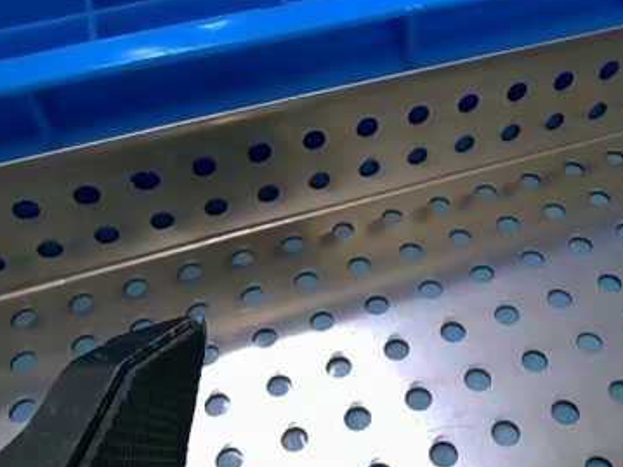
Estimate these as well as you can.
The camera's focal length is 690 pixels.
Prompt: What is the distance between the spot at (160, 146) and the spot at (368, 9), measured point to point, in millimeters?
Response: 60

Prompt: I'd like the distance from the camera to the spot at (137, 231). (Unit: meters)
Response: 0.189

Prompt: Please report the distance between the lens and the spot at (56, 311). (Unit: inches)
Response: 7.3

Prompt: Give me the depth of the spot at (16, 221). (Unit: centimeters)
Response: 17.6

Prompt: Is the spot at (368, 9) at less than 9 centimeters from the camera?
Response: no

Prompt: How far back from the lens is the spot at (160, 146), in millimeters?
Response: 173

